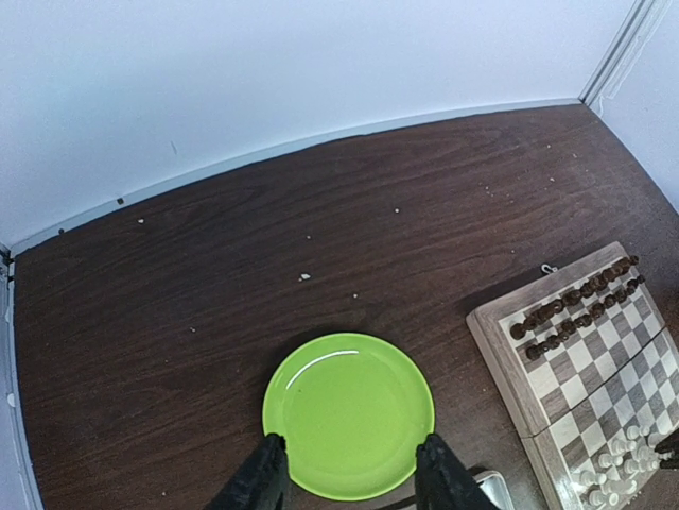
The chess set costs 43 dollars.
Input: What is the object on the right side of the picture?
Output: It is a wooden chessboard with chess pieces on it.
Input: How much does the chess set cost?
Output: The chess set costs 43 dollars.
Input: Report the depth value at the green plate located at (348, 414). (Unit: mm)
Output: approx. 301 mm
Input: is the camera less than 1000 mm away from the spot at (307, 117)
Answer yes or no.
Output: yes
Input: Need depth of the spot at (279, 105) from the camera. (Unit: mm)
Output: approx. 413 mm
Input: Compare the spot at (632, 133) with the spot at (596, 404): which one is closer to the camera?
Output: the spot at (596, 404)
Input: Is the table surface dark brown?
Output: Yes, it is.
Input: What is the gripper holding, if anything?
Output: Nothing.
